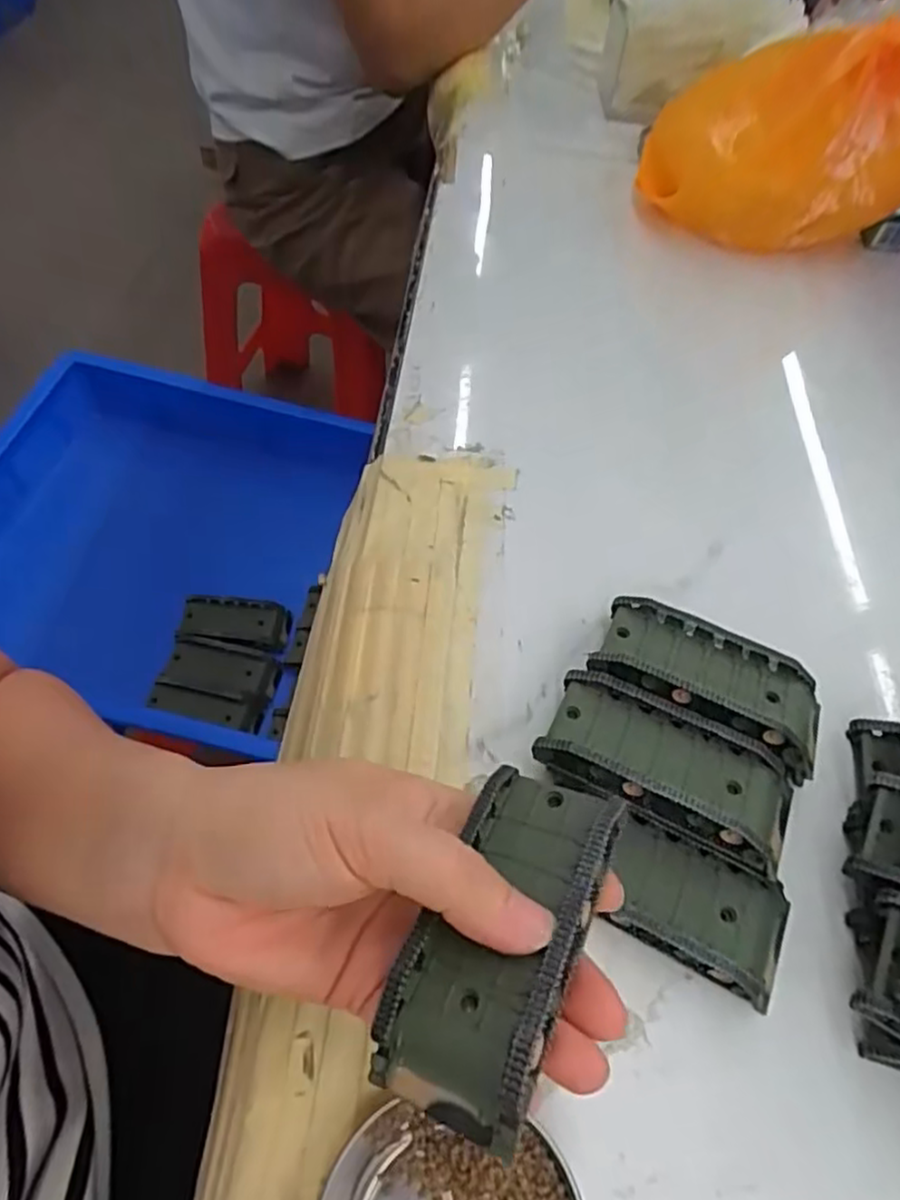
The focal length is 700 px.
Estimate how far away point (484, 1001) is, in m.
0.19
